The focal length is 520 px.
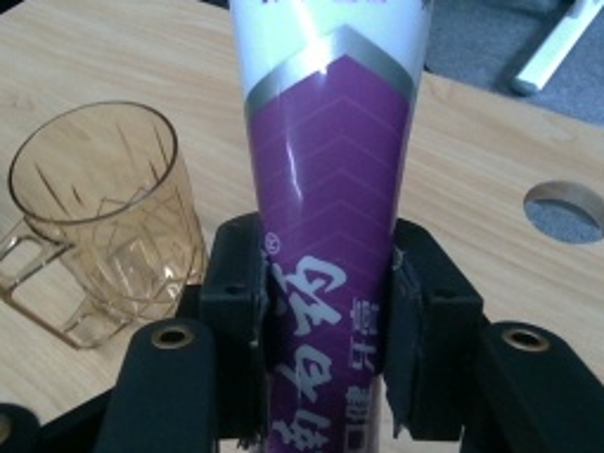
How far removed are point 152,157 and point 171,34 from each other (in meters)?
0.243

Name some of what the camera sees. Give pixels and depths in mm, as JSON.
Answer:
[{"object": "tube", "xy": [332, 224], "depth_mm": 83}, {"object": "cup", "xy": [103, 219], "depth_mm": 205}]

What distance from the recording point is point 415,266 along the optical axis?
0.084 metres

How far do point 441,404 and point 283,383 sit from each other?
0.027 m

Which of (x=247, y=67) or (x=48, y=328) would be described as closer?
(x=247, y=67)

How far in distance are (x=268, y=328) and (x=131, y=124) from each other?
200 mm

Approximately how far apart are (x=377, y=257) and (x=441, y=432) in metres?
0.029

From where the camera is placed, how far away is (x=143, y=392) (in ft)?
0.194

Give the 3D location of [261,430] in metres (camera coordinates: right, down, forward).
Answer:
(-0.007, 0.034, 0.085)

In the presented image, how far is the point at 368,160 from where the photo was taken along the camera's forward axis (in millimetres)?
81

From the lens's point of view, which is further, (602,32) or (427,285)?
(602,32)

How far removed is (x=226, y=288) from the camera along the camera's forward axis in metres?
0.077

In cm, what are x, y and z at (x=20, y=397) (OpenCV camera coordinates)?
(-14.9, 9.0, 25.9)

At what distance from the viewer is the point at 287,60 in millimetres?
77

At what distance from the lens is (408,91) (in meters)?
0.081

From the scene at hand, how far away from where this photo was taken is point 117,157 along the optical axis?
27.7 cm

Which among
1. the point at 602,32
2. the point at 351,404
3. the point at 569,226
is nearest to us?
the point at 351,404

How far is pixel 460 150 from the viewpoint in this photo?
360 mm
